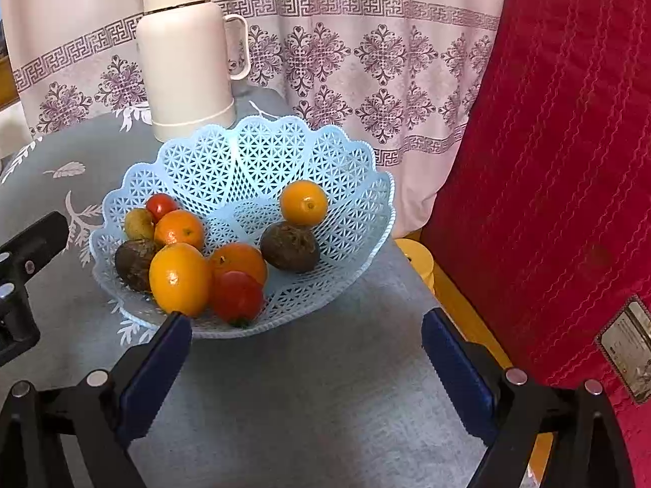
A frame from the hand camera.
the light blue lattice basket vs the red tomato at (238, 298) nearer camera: The red tomato
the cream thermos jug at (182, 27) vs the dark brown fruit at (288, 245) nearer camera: The dark brown fruit
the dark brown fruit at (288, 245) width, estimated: 4.0 cm
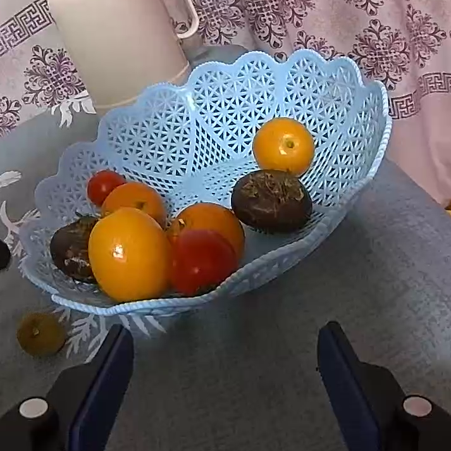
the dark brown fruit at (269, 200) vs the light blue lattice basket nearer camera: The dark brown fruit
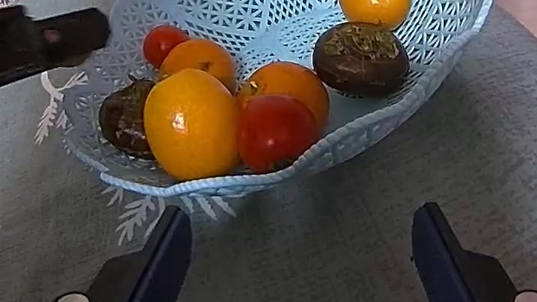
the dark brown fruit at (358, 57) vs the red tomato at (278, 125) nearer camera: The red tomato
